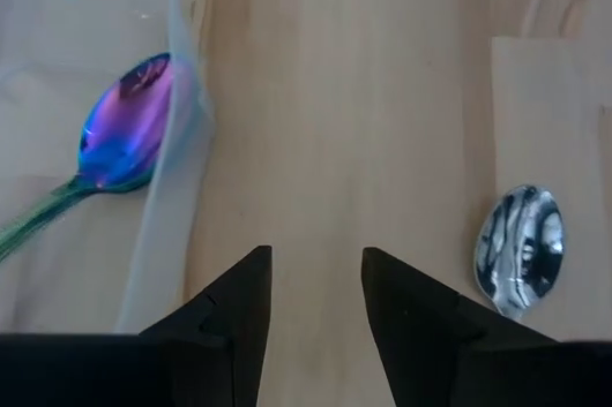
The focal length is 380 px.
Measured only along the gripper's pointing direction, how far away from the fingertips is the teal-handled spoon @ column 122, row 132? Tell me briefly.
Approx. 5.7 centimetres.

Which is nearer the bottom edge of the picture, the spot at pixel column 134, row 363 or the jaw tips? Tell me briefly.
The spot at pixel column 134, row 363 is closer to the bottom edge than the jaw tips.

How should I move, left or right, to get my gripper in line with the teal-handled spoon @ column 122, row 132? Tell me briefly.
From what I can see, left.

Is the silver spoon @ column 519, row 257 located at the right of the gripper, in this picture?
yes

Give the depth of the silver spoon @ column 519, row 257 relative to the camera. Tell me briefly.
14.7 centimetres from the camera.

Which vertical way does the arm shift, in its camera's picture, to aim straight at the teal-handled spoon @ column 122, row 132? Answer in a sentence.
Head up to aim at the teal-handled spoon @ column 122, row 132.

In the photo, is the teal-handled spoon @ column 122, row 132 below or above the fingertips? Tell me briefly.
In the photo, the teal-handled spoon @ column 122, row 132 is above the fingertips.

